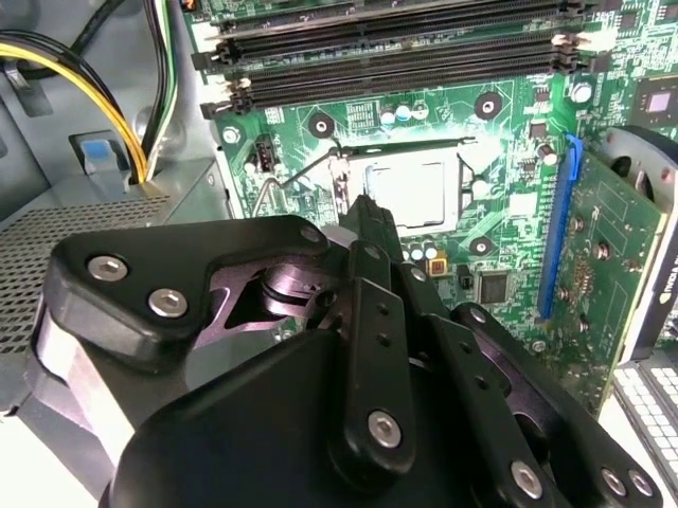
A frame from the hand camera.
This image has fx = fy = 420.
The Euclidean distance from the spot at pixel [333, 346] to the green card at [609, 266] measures fourteen centimetres.
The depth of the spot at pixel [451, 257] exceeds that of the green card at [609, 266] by seven centimetres.
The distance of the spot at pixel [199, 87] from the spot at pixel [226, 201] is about six centimetres.
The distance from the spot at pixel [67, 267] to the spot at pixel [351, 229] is nine centimetres.
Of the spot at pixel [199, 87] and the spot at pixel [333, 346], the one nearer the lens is the spot at pixel [333, 346].
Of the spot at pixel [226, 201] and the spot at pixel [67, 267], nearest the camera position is the spot at pixel [67, 267].
